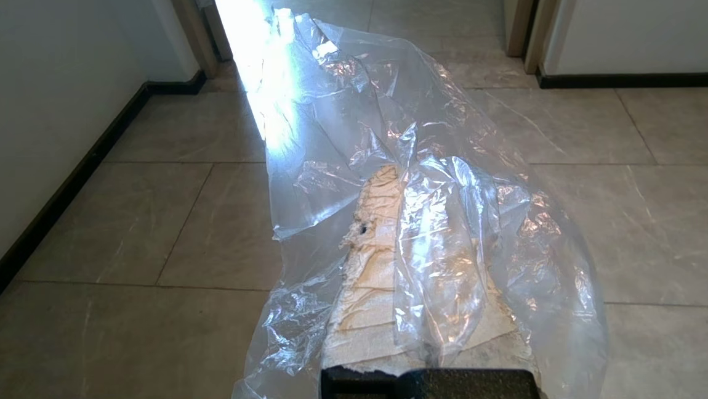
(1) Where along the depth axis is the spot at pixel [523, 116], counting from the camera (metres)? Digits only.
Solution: 1.21
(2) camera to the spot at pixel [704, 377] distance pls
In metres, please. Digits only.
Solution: 0.67
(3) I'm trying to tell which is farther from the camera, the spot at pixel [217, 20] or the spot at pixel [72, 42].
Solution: spot at pixel [217, 20]
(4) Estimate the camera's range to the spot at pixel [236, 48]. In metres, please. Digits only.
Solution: 1.69
